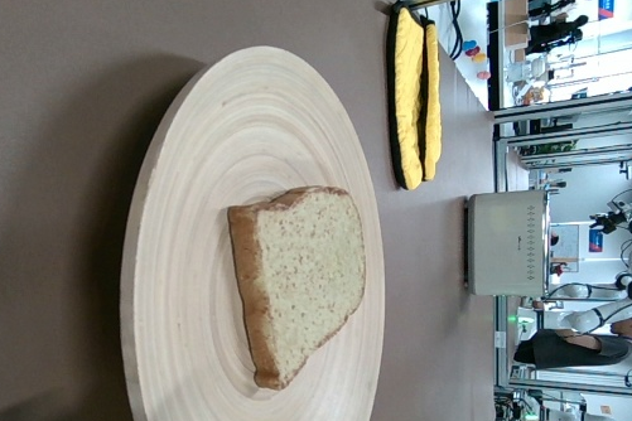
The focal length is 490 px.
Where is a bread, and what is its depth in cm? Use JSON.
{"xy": [297, 243], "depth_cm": 31.9}
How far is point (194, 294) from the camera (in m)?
0.25
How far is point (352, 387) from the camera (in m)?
0.40
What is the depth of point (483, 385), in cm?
155.6
